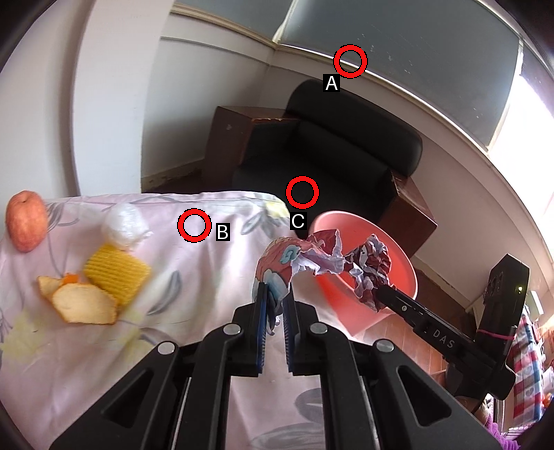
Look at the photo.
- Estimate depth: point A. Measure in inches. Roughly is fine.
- About 36 inches from the camera.
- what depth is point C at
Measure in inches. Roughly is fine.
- Somewhere near 31 inches.
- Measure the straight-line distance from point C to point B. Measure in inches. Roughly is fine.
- I'd say 22 inches.
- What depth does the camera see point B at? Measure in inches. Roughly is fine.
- Close to 12 inches.
